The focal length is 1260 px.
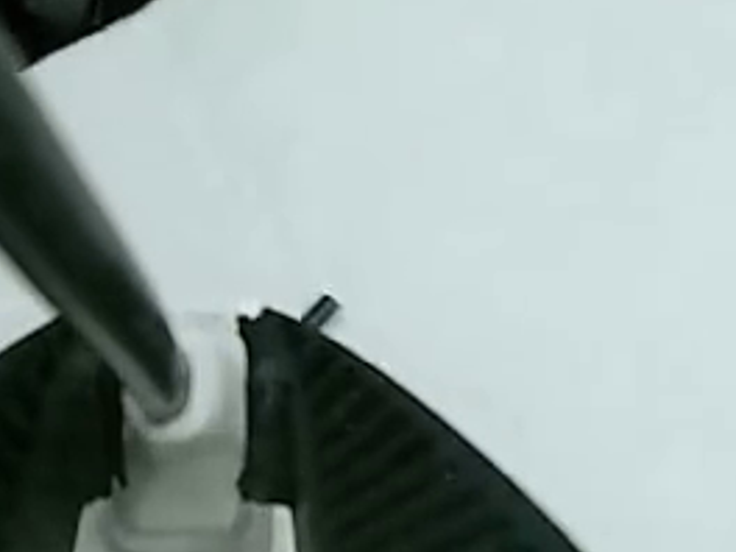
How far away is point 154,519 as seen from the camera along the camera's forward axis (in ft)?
0.426

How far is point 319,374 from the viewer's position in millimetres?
121

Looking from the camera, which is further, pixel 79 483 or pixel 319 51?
pixel 319 51

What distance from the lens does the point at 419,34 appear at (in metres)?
0.358

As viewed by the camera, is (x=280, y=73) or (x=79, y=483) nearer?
(x=79, y=483)

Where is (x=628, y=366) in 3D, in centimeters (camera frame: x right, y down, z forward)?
(5.6, 1.9, 28.8)

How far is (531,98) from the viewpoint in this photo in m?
0.336

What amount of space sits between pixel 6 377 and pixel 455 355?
19.1 cm

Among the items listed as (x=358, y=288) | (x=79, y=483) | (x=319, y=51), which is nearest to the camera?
(x=79, y=483)

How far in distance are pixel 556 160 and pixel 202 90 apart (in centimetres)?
10.6

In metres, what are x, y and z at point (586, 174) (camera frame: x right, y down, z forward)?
(0.053, -0.025, 0.318)

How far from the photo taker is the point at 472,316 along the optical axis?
0.991ft

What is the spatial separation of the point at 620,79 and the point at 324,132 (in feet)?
0.253

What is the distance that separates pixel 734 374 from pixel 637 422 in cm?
2.2

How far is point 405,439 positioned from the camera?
0.112m

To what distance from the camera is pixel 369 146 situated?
337 mm

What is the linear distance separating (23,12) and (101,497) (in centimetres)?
59.1

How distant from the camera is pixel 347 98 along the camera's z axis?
0.348 metres

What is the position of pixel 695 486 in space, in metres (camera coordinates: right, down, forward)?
(0.064, 0.041, 0.270)

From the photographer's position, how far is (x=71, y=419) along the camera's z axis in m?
0.114

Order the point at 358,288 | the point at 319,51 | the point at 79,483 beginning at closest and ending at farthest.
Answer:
the point at 79,483 → the point at 358,288 → the point at 319,51

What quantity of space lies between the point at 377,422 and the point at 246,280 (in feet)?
0.684
